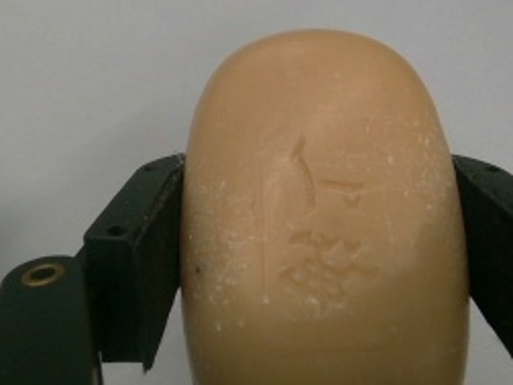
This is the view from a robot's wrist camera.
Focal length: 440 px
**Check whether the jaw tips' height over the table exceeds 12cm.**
No.

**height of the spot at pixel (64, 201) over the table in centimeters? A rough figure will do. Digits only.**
0

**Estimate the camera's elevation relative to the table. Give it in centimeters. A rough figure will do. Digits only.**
17

